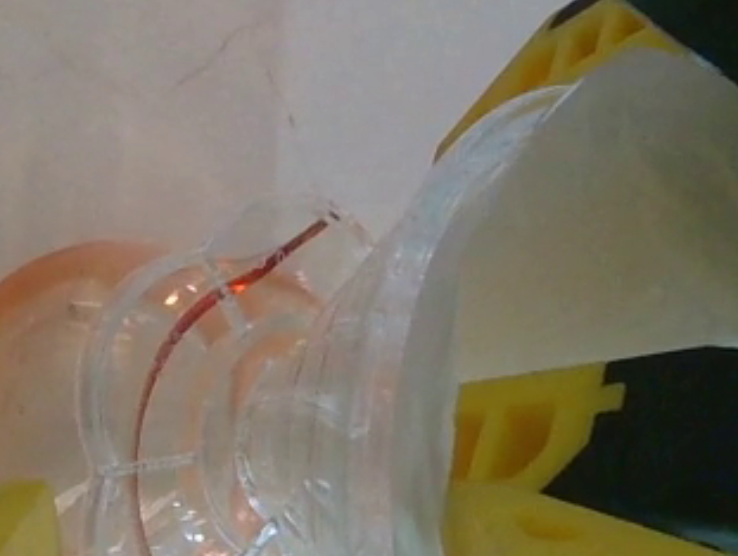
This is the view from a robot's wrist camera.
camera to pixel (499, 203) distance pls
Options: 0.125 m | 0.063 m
0.125 m
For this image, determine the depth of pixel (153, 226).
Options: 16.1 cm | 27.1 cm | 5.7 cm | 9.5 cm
27.1 cm
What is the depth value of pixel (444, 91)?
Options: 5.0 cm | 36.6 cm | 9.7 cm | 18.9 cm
36.6 cm
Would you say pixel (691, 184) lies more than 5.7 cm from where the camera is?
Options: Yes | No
Yes
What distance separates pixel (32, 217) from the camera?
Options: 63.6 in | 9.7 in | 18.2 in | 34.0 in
9.7 in
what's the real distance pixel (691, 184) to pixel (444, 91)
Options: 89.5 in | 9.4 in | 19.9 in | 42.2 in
9.4 in
